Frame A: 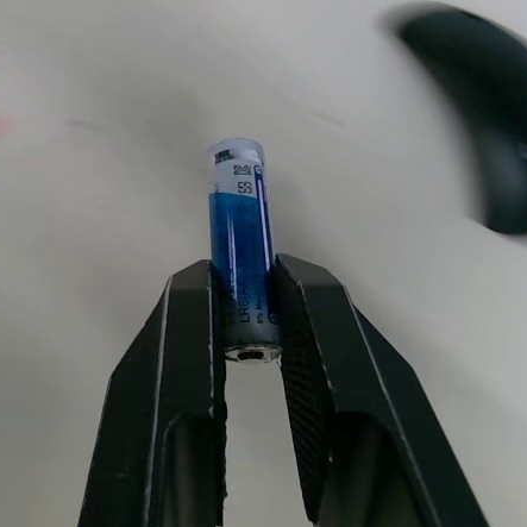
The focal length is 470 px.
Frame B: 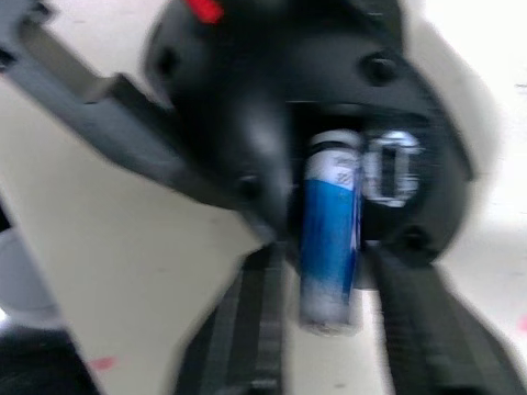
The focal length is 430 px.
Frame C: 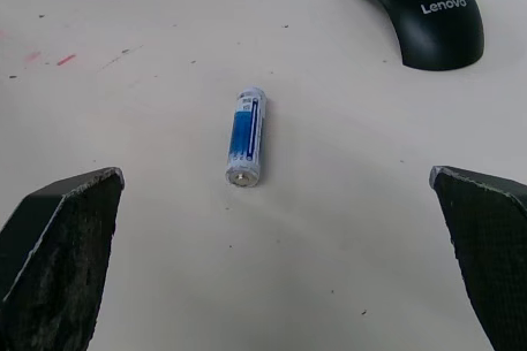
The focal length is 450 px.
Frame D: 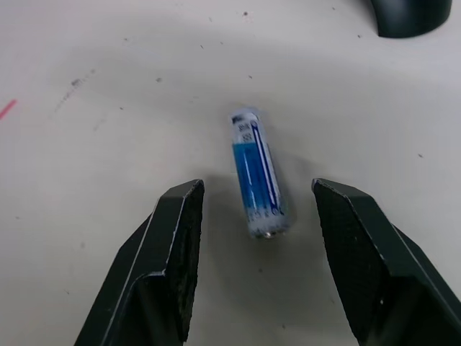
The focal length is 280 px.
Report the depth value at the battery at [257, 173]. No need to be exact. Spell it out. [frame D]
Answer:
eleven centimetres
